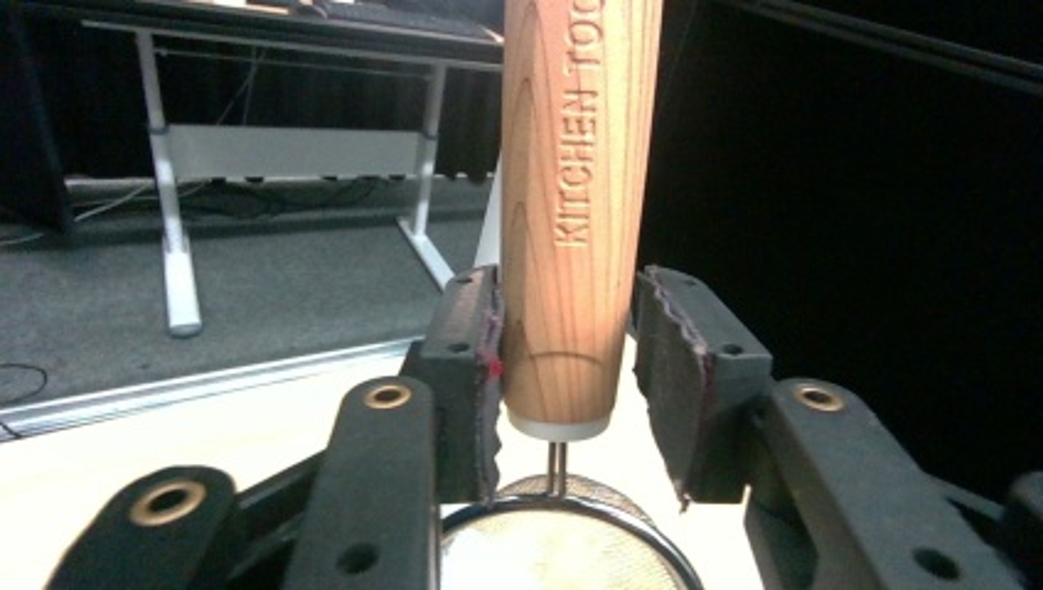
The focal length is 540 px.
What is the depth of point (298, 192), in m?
2.119
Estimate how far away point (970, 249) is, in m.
0.930
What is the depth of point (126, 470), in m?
0.387
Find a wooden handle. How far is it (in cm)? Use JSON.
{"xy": [581, 47], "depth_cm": 7.9}
